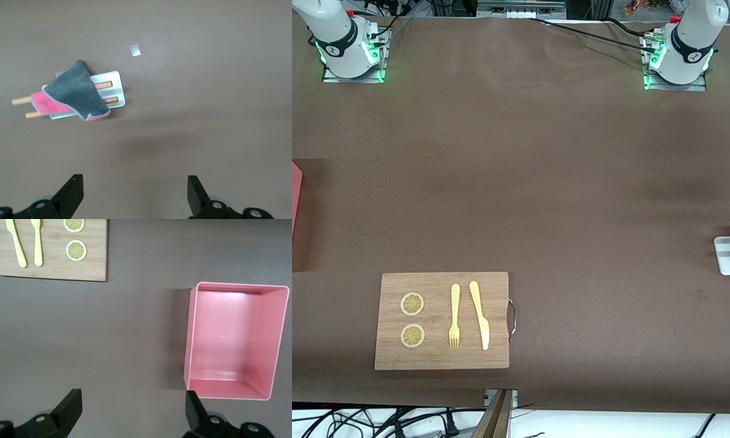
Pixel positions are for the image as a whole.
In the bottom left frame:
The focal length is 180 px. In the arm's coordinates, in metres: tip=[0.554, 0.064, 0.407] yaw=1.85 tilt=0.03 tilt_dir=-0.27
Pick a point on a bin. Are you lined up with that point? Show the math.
Bin: pixel (190, 337)
Going straight down, the gripper lands at: (144, 330)
Error right in the image ≈ 0.133 m
Error up in the image ≈ -0.015 m
Image right, in the arm's axes = (cos(yaw), sin(yaw)) = (cos(1.85), sin(1.85)) = (-0.276, 0.961)
Image up, in the arm's axes = (-sin(yaw), cos(yaw)) = (-0.961, -0.276)
Move = error right × image right + error up × image up = 0.133 × (-0.276, 0.961) + (-0.015) × (-0.961, -0.276) = (-0.022, 0.132) m
New position = tip + move = (0.554, 0.064) + (-0.022, 0.132) = (0.532, 0.196) m
Distance to move = √((-0.022)² + 0.132²) = 0.134 m
Lined up (within 0.02 m)? 0.134 ≥ 0.02, so no
